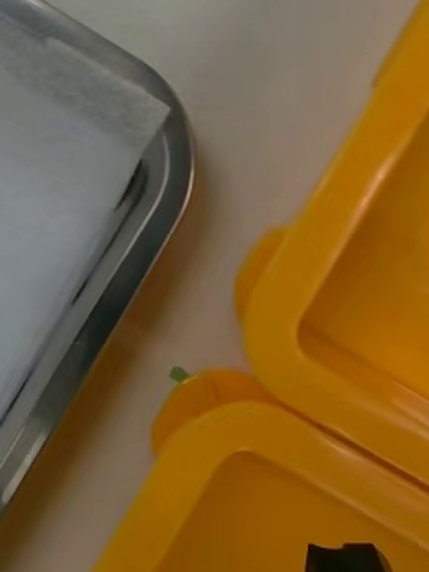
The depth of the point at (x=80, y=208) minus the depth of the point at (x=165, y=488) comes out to 0.046 metres.
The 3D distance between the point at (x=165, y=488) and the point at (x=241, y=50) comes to 0.156 metres.
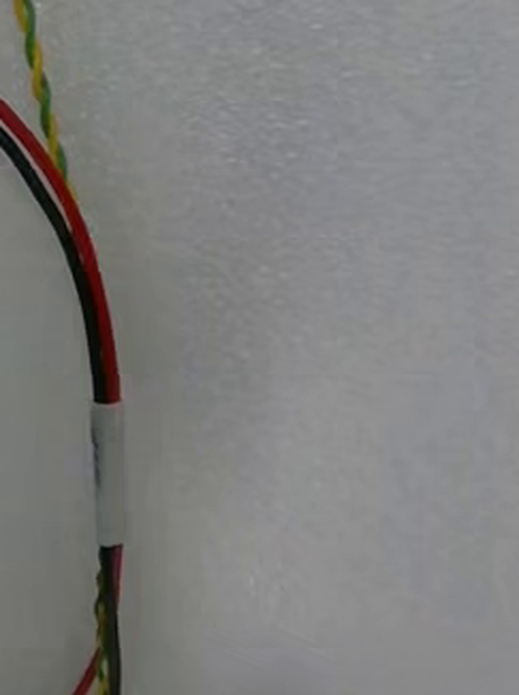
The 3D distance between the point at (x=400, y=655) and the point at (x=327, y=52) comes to 0.095 metres.
